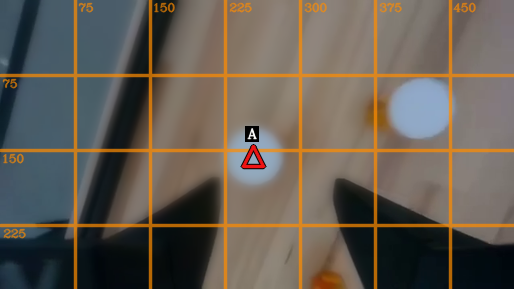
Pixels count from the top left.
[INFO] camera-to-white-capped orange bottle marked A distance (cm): 20.3
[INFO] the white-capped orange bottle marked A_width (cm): 4.6
